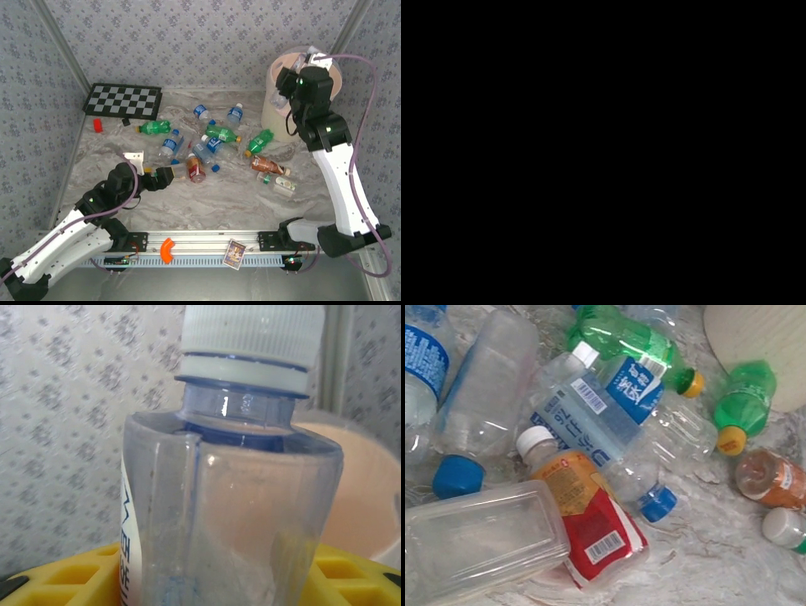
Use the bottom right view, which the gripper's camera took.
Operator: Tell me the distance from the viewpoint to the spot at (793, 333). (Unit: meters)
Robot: 0.507
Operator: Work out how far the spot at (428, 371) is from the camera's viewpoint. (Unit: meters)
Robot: 0.260
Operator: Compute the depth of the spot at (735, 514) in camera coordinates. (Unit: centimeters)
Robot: 45.0
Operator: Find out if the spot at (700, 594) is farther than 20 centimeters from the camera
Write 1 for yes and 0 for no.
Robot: 1
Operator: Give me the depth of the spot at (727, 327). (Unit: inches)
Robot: 22.3
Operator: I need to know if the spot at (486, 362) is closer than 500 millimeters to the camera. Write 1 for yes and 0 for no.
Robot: 1
